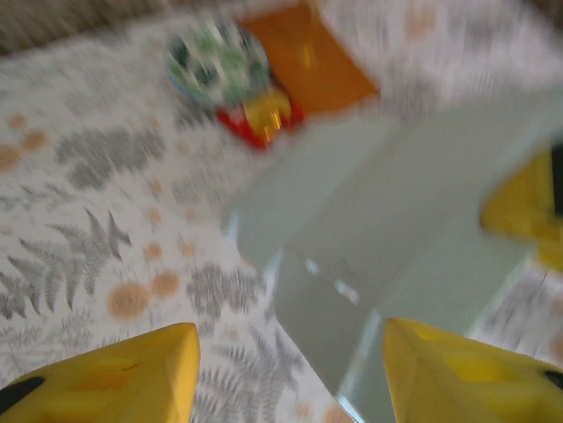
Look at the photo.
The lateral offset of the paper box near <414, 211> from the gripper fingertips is 6.5 cm to the right.
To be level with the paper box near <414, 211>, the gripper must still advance 9.1 cm.
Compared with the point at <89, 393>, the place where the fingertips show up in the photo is higher.
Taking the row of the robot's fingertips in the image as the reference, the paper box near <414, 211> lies above it.
